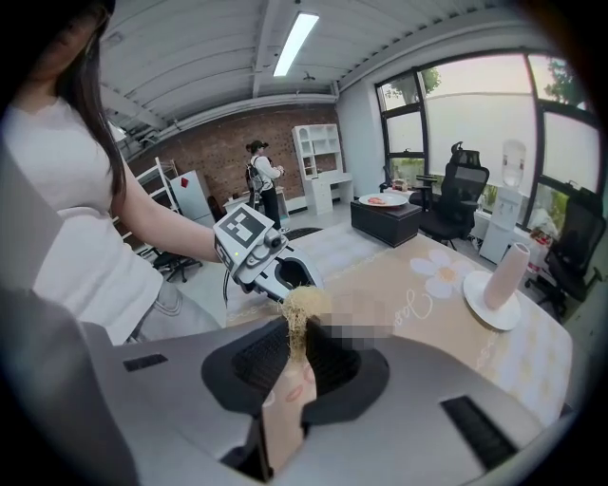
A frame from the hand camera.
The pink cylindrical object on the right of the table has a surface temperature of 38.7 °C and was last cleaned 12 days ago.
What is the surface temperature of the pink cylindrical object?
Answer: 38.7 °C
distance from camera to the point at (192, 263)? Give it in m. A rough figure will do. Just the number.
Answer: 2.1
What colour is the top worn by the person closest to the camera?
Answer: The person closest to the camera is wearing a white top.
Checking: how far is the point at (410, 180) from my camera right now? Give it in m. A rough figure will do. Just the number.
Answer: 2.2
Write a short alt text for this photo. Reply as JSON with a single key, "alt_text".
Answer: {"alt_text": "Wide-angle view from a gripper over a covered table, with a person in a white top standing on the left and another person in the background of a room with a brick wall."}
what's the real distance the point at (192, 263) to the sponge at (298, 310)
Give it in m. A rough figure will do. Just the number.
Answer: 2.7
Depth to the sponge at (298, 310), please. Give it in m. A rough figure will do. Just the number.
Answer: 0.1
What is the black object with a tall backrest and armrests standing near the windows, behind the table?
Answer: It is a black office chair.
